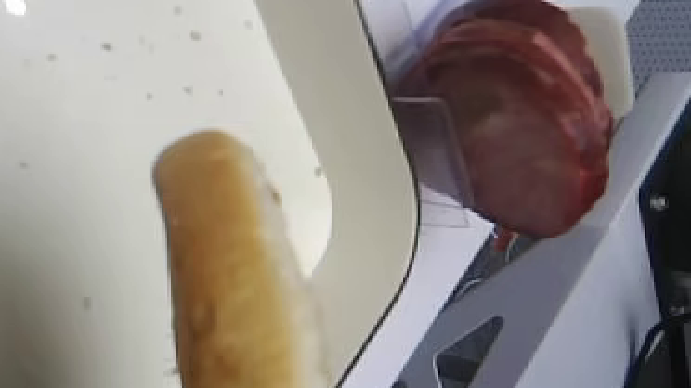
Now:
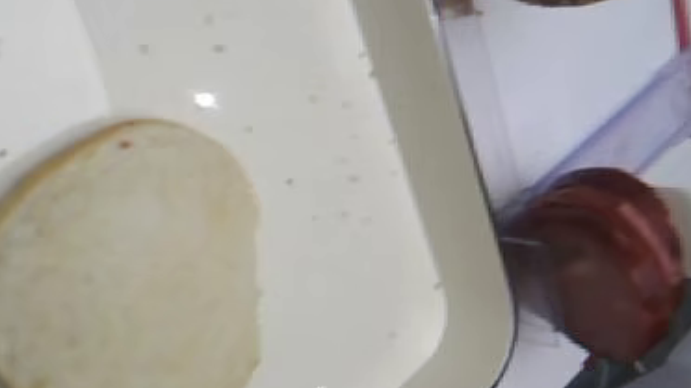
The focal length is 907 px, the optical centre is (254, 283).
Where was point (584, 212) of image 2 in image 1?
[493, 51]
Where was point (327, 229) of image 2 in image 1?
[169, 109]
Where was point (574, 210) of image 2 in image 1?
[481, 50]
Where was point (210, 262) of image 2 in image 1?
[4, 175]
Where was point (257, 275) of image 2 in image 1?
[78, 185]
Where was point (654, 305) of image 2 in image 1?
[590, 158]
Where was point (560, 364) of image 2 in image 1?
[459, 244]
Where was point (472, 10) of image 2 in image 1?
out of view
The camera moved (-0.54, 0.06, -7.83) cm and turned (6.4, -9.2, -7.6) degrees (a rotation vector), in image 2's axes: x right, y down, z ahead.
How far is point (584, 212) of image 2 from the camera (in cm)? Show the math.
Same point in image 1: (493, 51)
Lens distortion: small
With the camera's turn undone = (493, 51) rotated by (-6.4, 9.2, 7.6) degrees = (674, 190)
Shift in x = 674 - 584 = 90 px
Pixels from centre = 674 - 254 = 420 px
Depth = (focal length × move right - pixels from centre × move ahead) / shift = (907 × (-0.54) - 420 × (-7.83)) / 90 = (-489.78 - (-3288.6)) / 90 = 2798.82 / 90 = 31.1 cm
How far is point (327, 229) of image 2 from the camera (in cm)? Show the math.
Same point in image 1: (169, 109)
Lens distortion: small
With the camera's turn undone = (169, 109) rotated by (-6.4, 9.2, 7.6) degrees = (332, 212)
Shift in y = 212 - 229 = -17 px
Pixels from centre = 212 - 283 = -71 px
Depth = (focal length × move down - pixels from centre × move ahead) / shift = (907 × 0.06 - (-71) × (-7.83)) / (-17) = (54.42 - 555.93) / (-17) = -501.51 / (-17) = 29.5 cm
